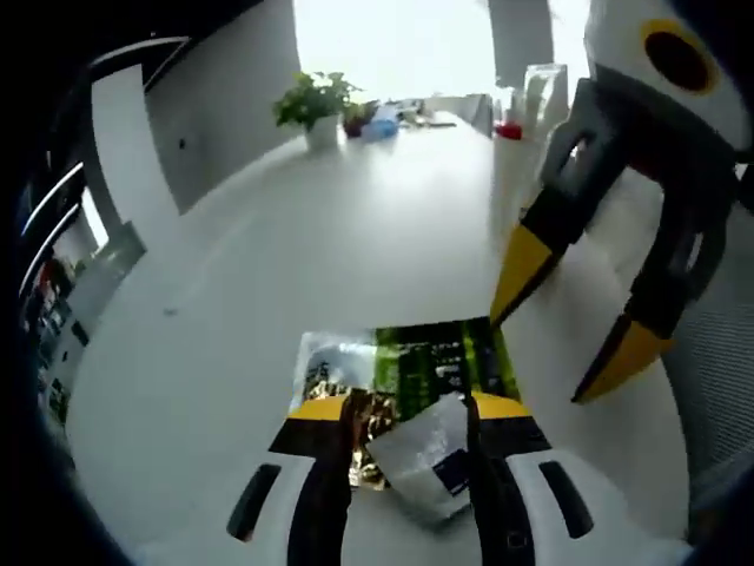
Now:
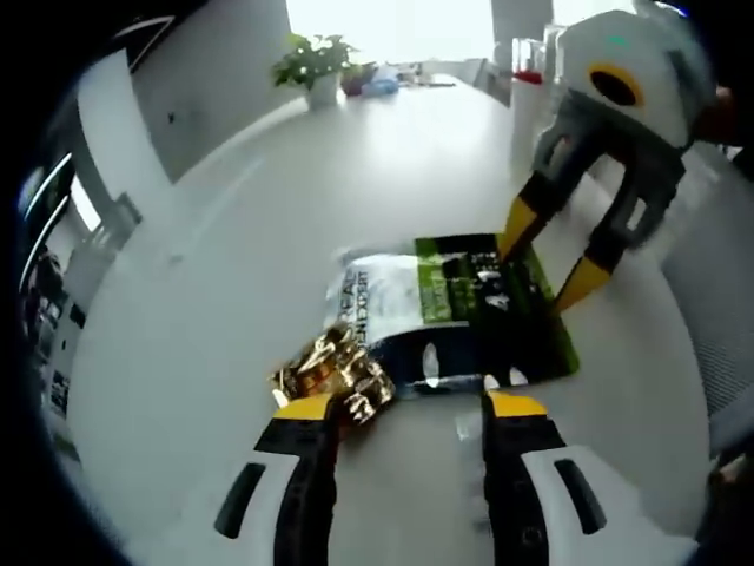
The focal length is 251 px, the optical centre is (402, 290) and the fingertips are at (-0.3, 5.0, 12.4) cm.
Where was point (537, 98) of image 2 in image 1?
[516, 153]
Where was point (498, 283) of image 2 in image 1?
[455, 378]
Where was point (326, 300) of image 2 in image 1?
[294, 384]
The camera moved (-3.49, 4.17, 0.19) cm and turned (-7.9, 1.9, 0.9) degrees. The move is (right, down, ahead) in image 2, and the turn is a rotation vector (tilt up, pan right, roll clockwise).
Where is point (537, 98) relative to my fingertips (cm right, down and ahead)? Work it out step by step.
In image 1: (516, 153)
Lens distortion: too large to triangulate
Depth ≈ 14.6 cm
Right of the camera ≈ 11.9 cm
Down from the camera ≈ -16.8 cm
Offset = (right, down, depth) − fingertips = (11.9, -16.8, 14.6) − (-0.3, 5.0, 12.4) = (12.2, -21.8, 2.2) cm
Would closing now pinch that exact spot? no
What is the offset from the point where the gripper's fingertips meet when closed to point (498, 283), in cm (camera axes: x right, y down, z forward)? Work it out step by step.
In image 1: (455, 378)
Lens distortion: too large to triangulate
Depth ≈ 16.1 cm
Right of the camera ≈ 6.6 cm
Down from the camera ≈ -0.5 cm
Offset = (right, down, depth) − fingertips = (6.6, -0.5, 16.1) − (-0.3, 5.0, 12.4) = (6.9, -5.5, 3.7) cm
Would closing now pinch that exact spot? no
